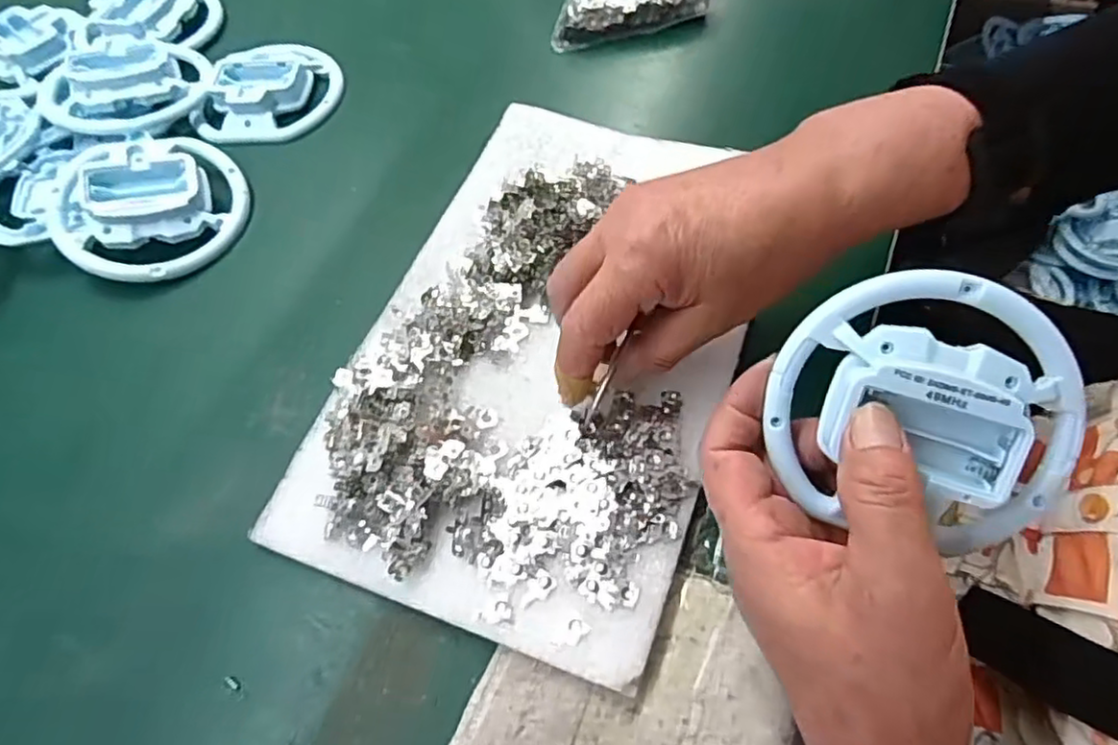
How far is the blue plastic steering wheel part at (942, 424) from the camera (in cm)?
23.2
